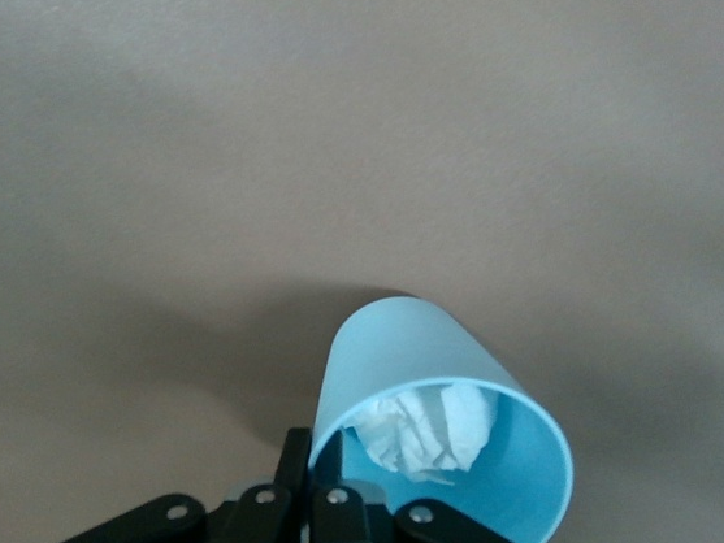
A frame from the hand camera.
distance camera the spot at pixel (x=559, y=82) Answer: 19.4 cm
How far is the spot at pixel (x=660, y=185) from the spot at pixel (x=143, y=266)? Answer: 20.7 cm
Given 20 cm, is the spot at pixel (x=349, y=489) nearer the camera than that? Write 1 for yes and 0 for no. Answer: 1
